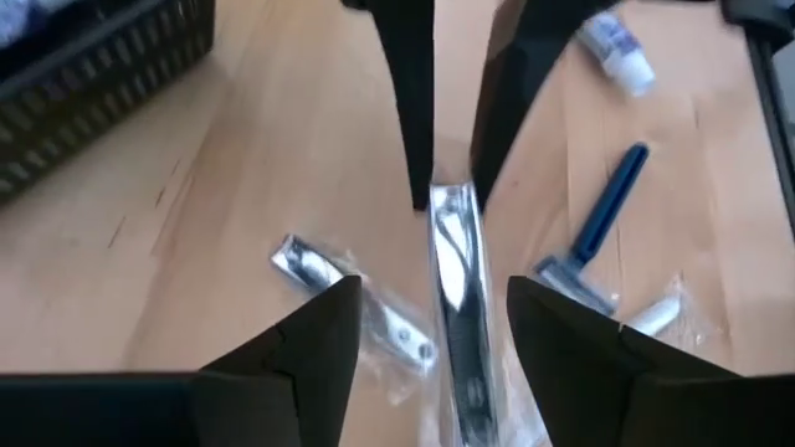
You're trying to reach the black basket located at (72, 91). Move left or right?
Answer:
left
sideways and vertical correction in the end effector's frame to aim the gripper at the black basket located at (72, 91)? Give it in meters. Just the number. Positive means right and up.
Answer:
-0.128, 0.053
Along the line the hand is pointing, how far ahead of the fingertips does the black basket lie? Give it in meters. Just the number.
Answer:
0.054
